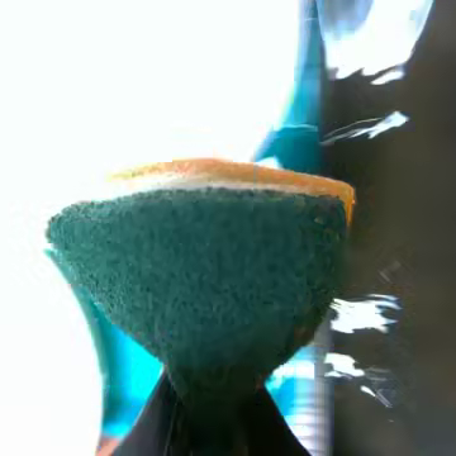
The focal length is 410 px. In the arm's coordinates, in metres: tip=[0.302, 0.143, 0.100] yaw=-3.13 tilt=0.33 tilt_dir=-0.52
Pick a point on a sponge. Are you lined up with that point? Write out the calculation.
Sponge: at (203, 252)
Where the gripper would land: (272, 245)
Error right in the picture ≈ 0.005 m, after correcting for the viewing angle (in raw pixels, the point is left of the landing spot)
Error up in the picture ≈ 0.038 m
Picture right, in the arm's axes = (cos(yaw), sin(yaw)) = (cos(-3.13), sin(-3.13)) = (-1.000, -0.012)
Picture up, in the arm's axes = (-sin(yaw), cos(yaw)) = (0.012, -1.000)
Move = error right · picture right + error up · picture up = 0.005 · (-1.000, -0.012) + 0.038 · (0.012, -1.000) = (-0.005, -0.038) m
New position = tip + move = (0.302, 0.143) + (-0.005, -0.038) = (0.297, 0.105) m
Distance to move = √((-0.005)² + (-0.038)²) = 0.038 m
Lined up (within 0.02 m)? 0.038 ≥ 0.02, so no
